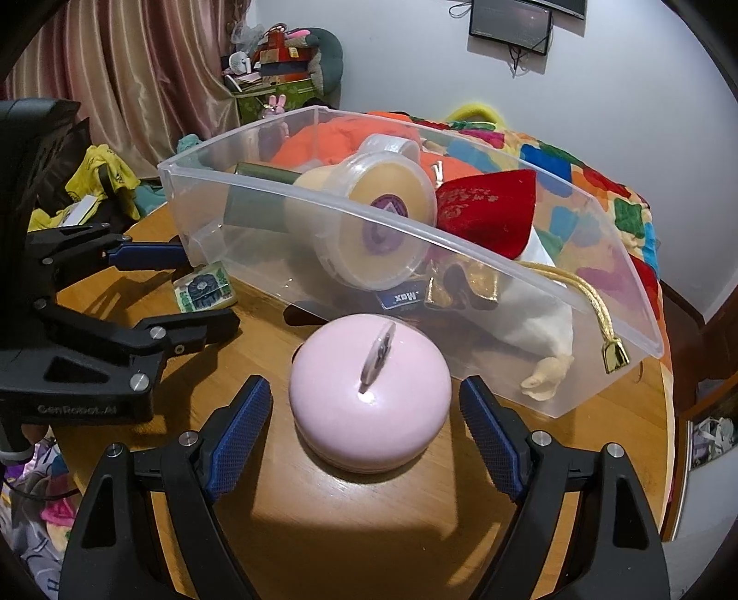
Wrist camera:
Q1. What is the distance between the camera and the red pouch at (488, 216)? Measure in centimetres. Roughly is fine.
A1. 12 centimeters

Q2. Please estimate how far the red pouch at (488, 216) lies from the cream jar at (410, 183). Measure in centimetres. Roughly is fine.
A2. 4 centimeters

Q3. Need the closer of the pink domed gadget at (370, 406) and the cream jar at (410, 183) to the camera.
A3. the pink domed gadget

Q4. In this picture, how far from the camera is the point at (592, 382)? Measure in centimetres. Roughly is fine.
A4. 9 centimeters

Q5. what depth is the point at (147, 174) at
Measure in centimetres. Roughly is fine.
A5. 114 centimeters

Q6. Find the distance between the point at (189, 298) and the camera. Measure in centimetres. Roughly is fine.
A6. 14 centimeters

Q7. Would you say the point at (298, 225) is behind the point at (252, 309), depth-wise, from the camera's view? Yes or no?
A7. no

